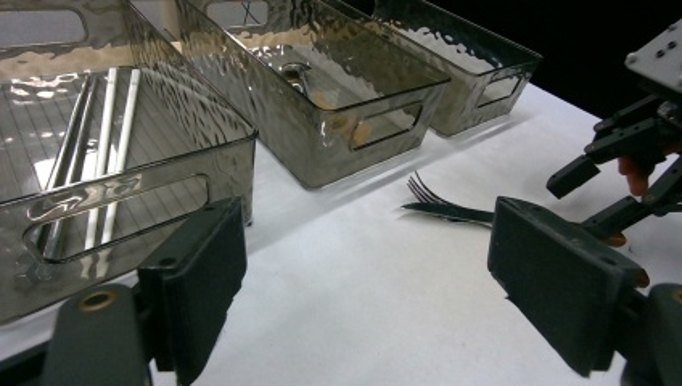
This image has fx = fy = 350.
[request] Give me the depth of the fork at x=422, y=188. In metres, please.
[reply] approx. 0.318 m
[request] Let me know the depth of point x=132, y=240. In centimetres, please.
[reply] approx. 19.1 cm
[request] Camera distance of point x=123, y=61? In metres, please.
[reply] approx. 0.364 m
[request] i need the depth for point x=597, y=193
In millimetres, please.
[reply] approx. 365 mm
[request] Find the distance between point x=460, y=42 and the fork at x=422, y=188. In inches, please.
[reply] approx. 11.3 in
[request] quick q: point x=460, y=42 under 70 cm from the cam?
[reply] yes
